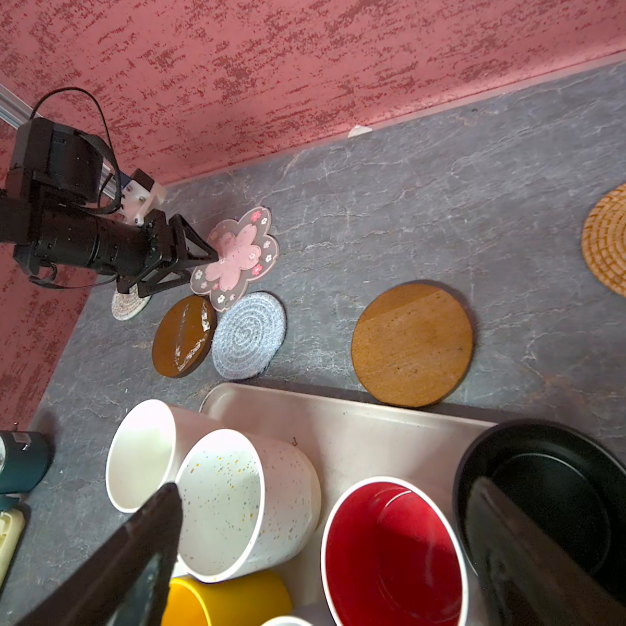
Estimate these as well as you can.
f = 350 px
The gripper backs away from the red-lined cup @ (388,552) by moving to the left.
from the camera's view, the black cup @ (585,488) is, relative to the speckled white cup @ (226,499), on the right.
